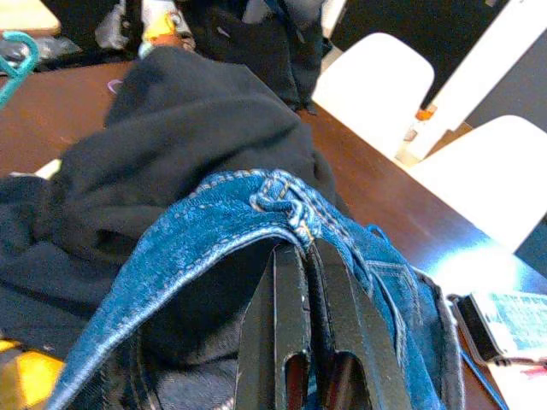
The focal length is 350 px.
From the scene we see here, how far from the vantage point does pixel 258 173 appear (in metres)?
0.14

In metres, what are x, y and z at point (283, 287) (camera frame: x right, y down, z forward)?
(0.002, 0.019, 0.079)

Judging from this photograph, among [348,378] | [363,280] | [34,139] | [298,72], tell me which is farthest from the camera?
[298,72]

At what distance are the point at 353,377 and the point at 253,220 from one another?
0.05m

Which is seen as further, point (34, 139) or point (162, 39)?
point (162, 39)

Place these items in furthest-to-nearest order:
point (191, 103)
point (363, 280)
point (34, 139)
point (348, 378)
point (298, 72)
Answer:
point (298, 72) → point (34, 139) → point (191, 103) → point (363, 280) → point (348, 378)

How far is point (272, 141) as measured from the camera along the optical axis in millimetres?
195

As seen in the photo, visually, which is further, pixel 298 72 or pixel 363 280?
pixel 298 72

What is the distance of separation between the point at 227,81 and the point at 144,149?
0.257ft

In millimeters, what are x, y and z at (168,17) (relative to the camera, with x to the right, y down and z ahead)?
(-186, -326, 614)

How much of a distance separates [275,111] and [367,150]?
0.54 m

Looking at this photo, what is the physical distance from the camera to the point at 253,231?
0.10 m

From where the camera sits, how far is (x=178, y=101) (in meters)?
0.18

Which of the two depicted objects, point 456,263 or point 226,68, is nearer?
point 226,68

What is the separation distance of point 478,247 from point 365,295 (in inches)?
24.66

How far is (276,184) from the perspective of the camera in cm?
13.0

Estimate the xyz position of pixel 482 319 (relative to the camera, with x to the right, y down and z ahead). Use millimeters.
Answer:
(262, 148, 436)

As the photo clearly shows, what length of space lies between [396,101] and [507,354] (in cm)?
75.6

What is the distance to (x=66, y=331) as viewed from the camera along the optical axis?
0.19m

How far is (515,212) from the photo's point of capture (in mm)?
1001

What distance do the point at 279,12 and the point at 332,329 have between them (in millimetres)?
533

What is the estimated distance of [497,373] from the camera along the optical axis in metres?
0.43

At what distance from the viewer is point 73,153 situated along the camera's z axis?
17.4 centimetres
